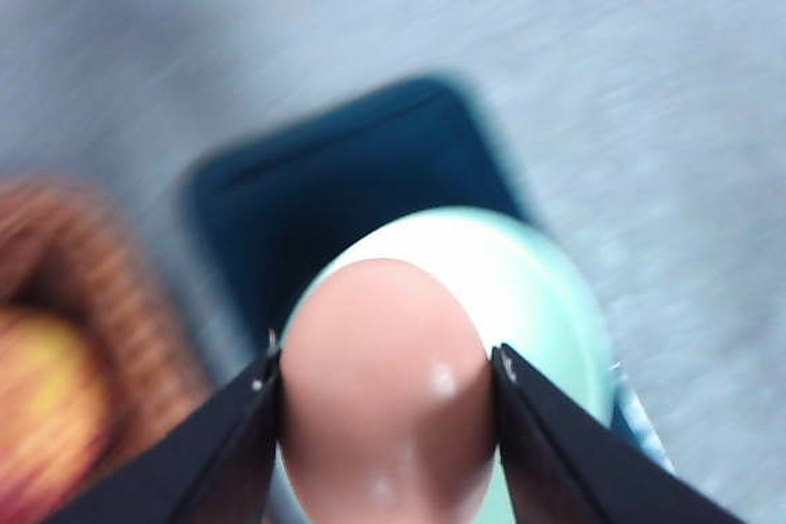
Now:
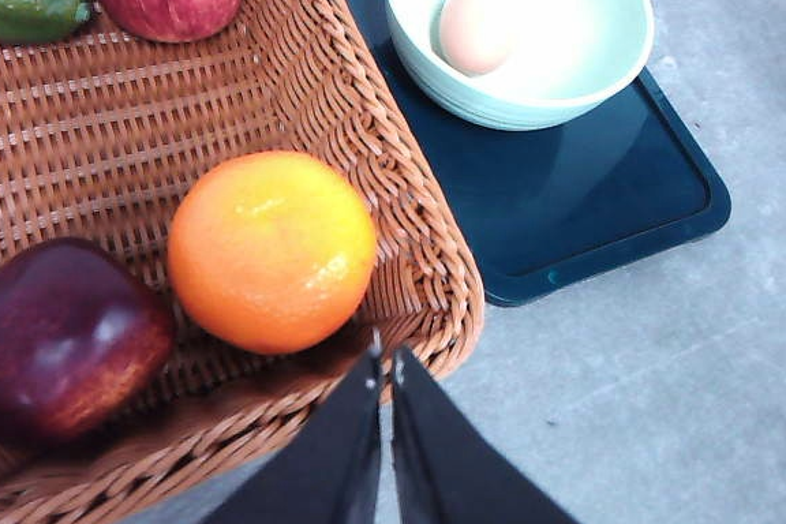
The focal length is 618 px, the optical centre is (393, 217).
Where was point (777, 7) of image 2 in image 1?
[741, 191]
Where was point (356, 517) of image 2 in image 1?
on the gripper
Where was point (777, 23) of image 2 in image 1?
[739, 216]
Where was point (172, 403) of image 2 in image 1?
out of view
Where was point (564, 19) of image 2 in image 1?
[501, 319]
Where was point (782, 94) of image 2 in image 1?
[739, 321]
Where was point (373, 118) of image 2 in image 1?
out of view
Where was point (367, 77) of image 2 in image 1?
out of view
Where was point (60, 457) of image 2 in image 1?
out of view
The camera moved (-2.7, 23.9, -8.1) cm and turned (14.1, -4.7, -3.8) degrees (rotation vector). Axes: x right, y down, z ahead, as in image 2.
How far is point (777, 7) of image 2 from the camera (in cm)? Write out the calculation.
Same point in image 1: (741, 191)
Lens distortion: small
Without the rotation = (741, 191) rotated by (-14.1, 4.7, 3.8) degrees = (817, 375)
Shift in y = 375 - 7 = 368 px
Pixels from centre = 375 - 217 = 158 px
Depth = (focal length * move down - pixels from centre * move ahead) / shift = (618 * 23.9 - 158 * (-8.1)) / 368 = (14770.2 - (-1279.8)) / 368 = 16050 / 368 = 43.6 cm
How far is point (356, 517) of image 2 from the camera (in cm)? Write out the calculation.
Same point in image 1: it moves with the camera, so can't triangulate
Depth ~ 8.6 cm
